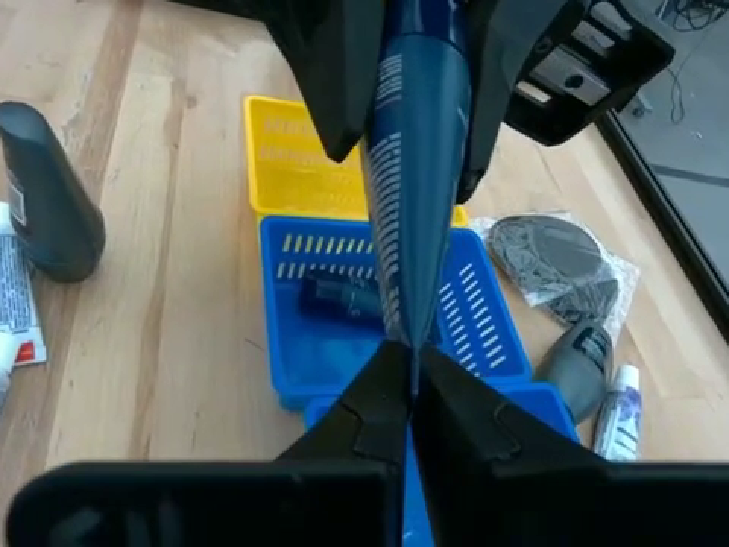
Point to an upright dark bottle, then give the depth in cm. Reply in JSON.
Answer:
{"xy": [47, 192], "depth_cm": 22.8}

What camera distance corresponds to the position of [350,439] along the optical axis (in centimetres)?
6.3

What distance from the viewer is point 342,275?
1.069 feet

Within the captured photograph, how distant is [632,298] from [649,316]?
21mm

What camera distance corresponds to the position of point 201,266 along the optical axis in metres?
0.326

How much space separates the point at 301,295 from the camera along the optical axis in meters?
0.320

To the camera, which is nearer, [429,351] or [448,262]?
[429,351]

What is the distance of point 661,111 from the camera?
113.00 inches

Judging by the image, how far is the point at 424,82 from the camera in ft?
0.356

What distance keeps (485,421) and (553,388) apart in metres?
0.237

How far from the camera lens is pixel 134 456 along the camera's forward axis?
248mm

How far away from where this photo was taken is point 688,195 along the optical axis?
2.405 meters

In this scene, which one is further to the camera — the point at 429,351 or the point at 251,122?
the point at 251,122

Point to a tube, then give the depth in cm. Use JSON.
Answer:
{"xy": [618, 411], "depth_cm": 34.6}

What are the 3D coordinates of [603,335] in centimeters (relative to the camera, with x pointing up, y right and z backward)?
(-4.6, 18.0, -37.3)

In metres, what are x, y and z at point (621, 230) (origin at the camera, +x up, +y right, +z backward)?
(0.044, 0.265, -0.512)

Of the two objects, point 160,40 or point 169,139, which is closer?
point 169,139

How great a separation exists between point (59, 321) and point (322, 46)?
0.786 ft

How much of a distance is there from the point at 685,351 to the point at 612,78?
351mm
